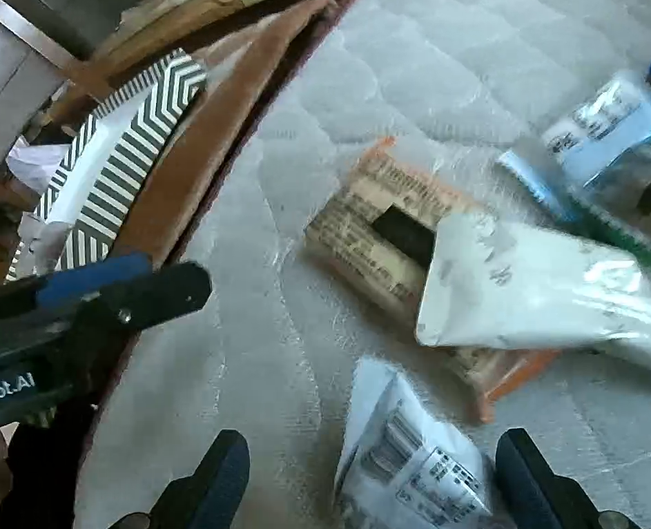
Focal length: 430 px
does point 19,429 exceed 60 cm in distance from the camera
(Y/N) N.
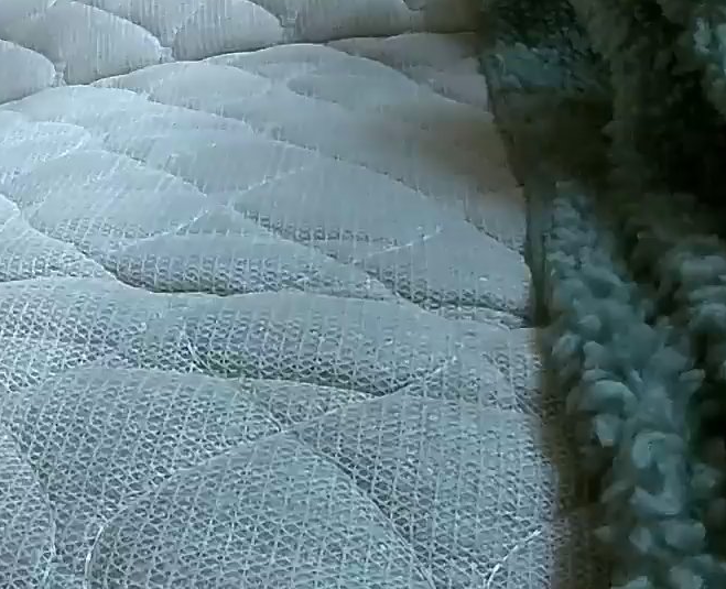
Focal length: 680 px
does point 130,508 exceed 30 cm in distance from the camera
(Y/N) N.
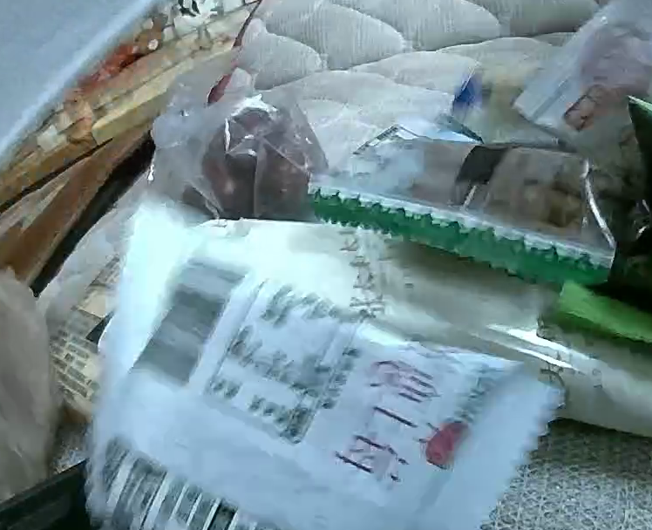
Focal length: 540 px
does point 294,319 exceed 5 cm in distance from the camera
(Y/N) Y.
